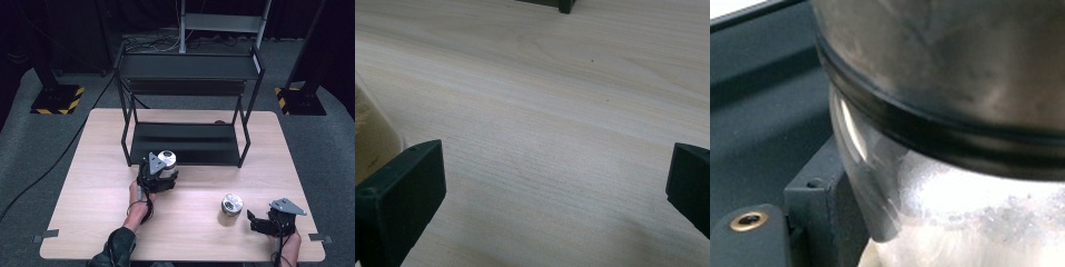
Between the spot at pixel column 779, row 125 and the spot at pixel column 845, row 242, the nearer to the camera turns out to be the spot at pixel column 845, row 242.
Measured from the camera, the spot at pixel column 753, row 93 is 25 cm away.
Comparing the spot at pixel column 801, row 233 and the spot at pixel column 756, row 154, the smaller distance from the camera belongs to the spot at pixel column 801, row 233.
